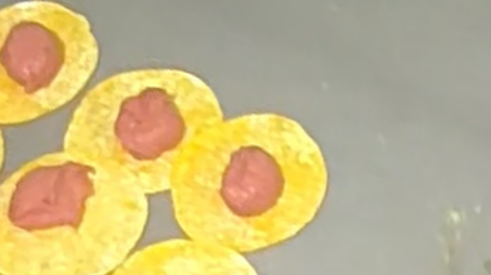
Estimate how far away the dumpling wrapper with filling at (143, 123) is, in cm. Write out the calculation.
Opposite edges: (63, 147), (222, 113)
Real size ≈ 9.3 cm
Apparent size = √((222 - 63)² + (147 - 113)²) = 163 px
Focal length ≈ 1030 px
Depth = focal length × real size / apparent size = 1030 × 9.3 / 163 = 58.8 cm
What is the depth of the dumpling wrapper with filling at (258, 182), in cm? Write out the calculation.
Opposite edges: (170, 181), (328, 181)
Real size ≈ 8.7 cm
Apparent size = 328 - 170 = 158 px
Depth = focal length × real size / apparent size = 1030 × 8.7 / 158 = 56.7 cm
